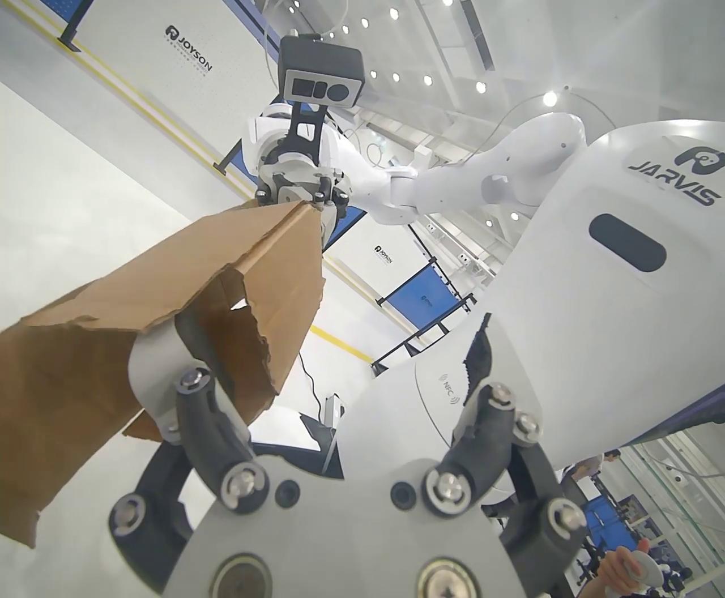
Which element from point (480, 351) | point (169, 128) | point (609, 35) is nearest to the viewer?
point (480, 351)

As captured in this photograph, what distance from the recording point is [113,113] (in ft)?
5.762

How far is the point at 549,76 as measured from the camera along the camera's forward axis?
12.530 ft

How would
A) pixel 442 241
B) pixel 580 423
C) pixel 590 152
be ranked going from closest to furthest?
pixel 580 423 < pixel 590 152 < pixel 442 241

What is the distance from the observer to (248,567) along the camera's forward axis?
0.047 metres

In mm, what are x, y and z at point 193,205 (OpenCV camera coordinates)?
(-1088, -697, 1898)

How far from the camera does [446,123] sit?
5.808 m

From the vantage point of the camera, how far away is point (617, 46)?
2883mm

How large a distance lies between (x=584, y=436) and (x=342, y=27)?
7.731 meters

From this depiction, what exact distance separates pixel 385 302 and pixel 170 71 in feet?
11.787

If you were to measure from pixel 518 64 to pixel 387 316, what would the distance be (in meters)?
4.536

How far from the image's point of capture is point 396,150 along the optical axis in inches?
227.99

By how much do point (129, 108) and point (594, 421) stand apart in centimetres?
309.7

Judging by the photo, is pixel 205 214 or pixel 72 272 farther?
pixel 205 214

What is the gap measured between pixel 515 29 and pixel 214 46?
4379 mm

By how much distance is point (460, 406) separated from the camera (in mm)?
311

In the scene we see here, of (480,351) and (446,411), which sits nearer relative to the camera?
(480,351)

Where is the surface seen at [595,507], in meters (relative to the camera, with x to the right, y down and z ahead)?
(3.208, 2.619, 3.155)

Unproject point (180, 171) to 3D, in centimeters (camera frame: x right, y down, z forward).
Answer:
(-128.7, -102.5, 204.0)

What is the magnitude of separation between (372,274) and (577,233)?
3735mm

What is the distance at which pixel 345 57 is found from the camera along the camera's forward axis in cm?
20.7

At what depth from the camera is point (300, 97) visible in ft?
0.728

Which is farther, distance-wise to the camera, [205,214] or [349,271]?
[349,271]
